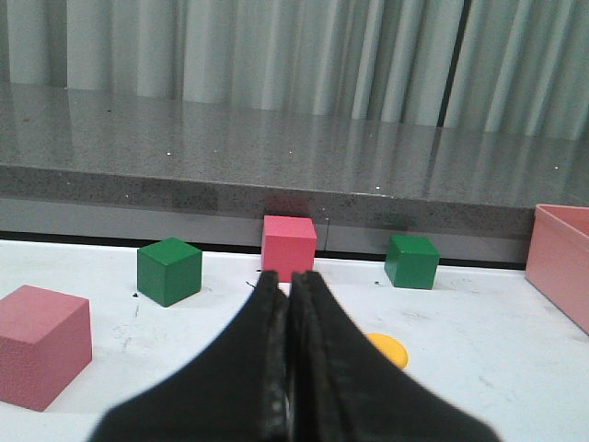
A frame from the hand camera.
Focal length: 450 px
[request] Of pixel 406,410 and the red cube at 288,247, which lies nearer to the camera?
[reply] pixel 406,410
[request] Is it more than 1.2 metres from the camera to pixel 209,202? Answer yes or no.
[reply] no
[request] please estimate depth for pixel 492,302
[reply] 54.4 centimetres
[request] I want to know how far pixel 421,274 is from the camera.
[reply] 54.7 centimetres
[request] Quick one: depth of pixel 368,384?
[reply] 6.9 centimetres
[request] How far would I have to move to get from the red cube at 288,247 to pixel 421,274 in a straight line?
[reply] 16.8 centimetres
